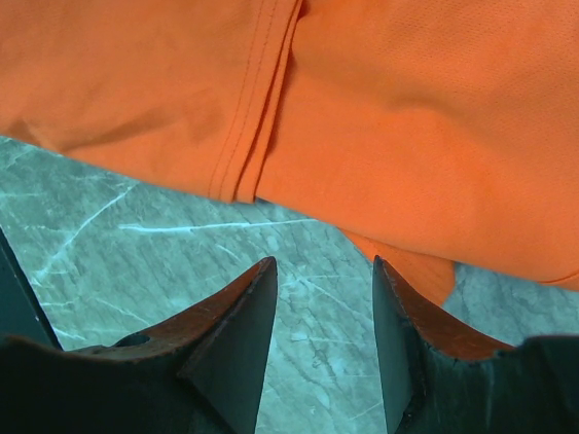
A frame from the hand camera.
fingertips to the orange t-shirt near (x=465, y=117), forward component along the gripper's axis only? I need it in millimeters. Roughly is fine. Digits only.
65
Which direction, left or right, aligns the end effector with the orange t-shirt near (x=465, y=117)?
right
